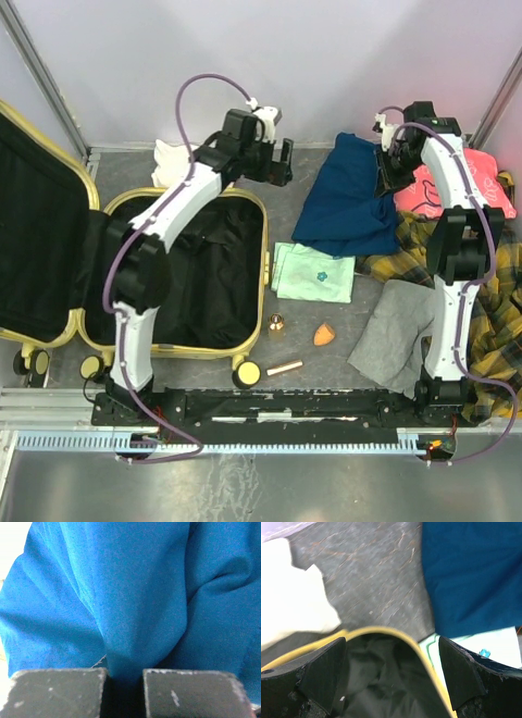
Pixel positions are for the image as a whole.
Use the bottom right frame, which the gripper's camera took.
<question>How distant is the white cloth located at (x=289, y=595) from the spot at pixel (x=372, y=704)?
(A) 0.528 m
(B) 0.259 m
(C) 1.074 m</question>
<answer>(B) 0.259 m</answer>
<question>How much is the distance from the spot at pixel (x=508, y=600) to the spot at pixel (x=286, y=605)?
(A) 0.389 m
(B) 0.727 m</question>
<answer>(A) 0.389 m</answer>
<question>Tell me how far it is between the spot at pixel (x=313, y=541) and the spot at pixel (x=278, y=682).
(A) 0.224 m
(B) 0.354 m</question>
<answer>(B) 0.354 m</answer>
<question>In three-dimensional space, how far apart are the spot at pixel (x=338, y=541) and the spot at pixel (x=411, y=577)?
(A) 0.098 m
(B) 0.174 m
(C) 0.308 m
(D) 0.546 m</question>
<answer>(B) 0.174 m</answer>
<question>Give the depth of the spot at pixel (x=372, y=704) relative to the camera.
(A) 0.308 m
(B) 0.207 m</question>
<answer>(A) 0.308 m</answer>
<question>What distance separates the white cloth located at (x=289, y=595) from the camera?
(A) 0.181 m
(B) 0.112 m
(C) 0.294 m</question>
<answer>(C) 0.294 m</answer>
<question>Give the depth of the spot at pixel (x=411, y=577) relative to the camera.
(A) 0.351 m
(B) 0.164 m</question>
<answer>(A) 0.351 m</answer>
<question>Which is further off, the spot at pixel (x=313, y=541) or the spot at pixel (x=278, y=682)?
(A) the spot at pixel (x=278, y=682)
(B) the spot at pixel (x=313, y=541)</question>
<answer>(B) the spot at pixel (x=313, y=541)</answer>
